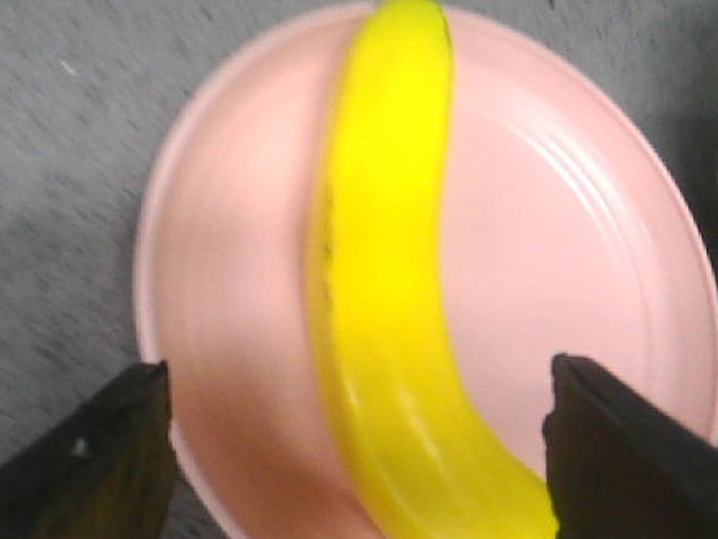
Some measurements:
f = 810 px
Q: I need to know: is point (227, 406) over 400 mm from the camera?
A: No
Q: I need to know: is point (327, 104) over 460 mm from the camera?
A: No
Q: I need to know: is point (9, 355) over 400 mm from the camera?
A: No
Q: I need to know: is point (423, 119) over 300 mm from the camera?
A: No
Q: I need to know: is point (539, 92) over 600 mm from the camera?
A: No
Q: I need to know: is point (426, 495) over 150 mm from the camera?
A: Yes
